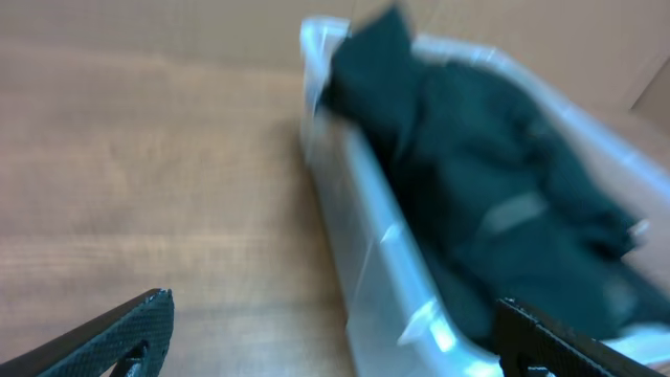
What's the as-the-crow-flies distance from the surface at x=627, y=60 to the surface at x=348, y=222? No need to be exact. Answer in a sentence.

The distance is about 0.93 meters.

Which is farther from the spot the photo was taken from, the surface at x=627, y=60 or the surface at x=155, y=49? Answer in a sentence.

It's the surface at x=627, y=60.

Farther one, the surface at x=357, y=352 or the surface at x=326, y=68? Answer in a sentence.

The surface at x=326, y=68 lies farther out.

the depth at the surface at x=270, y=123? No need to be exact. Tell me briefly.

0.46 meters, roughly.

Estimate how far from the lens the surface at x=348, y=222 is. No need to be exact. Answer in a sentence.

It's roughly 0.26 meters from the lens.

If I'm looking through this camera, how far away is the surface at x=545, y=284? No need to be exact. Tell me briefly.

Roughly 0.17 meters from the viewpoint.

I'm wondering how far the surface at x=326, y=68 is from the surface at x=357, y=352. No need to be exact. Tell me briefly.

Roughly 0.24 meters.

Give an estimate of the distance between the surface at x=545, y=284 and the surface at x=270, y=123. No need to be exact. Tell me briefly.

Close to 0.38 meters.

